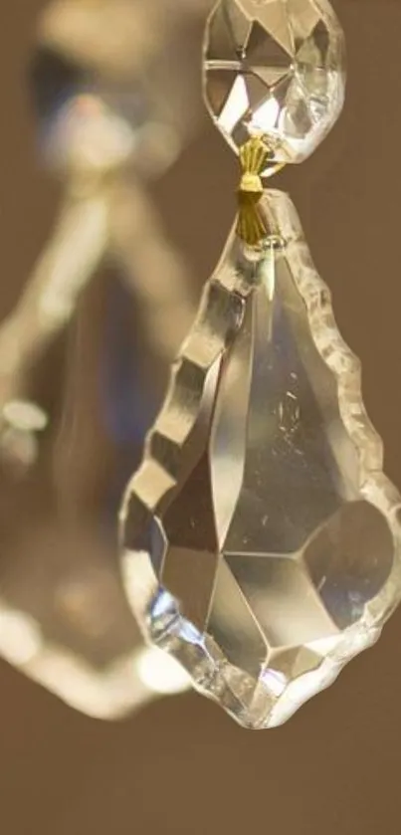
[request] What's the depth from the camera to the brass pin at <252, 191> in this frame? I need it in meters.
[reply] 0.220 m
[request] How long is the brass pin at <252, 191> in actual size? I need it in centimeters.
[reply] 1.1 cm
